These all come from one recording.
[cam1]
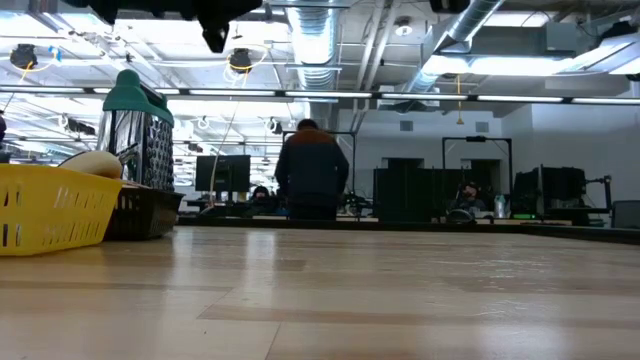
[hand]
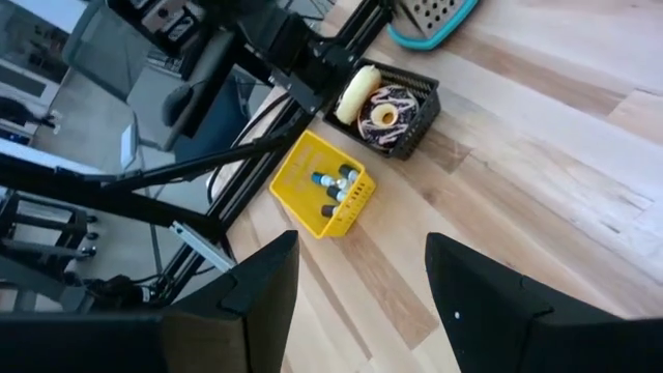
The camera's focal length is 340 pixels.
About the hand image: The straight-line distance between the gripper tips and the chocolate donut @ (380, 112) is 14.2 inches.
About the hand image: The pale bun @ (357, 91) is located 14.2 inches from the end effector's fingertips.
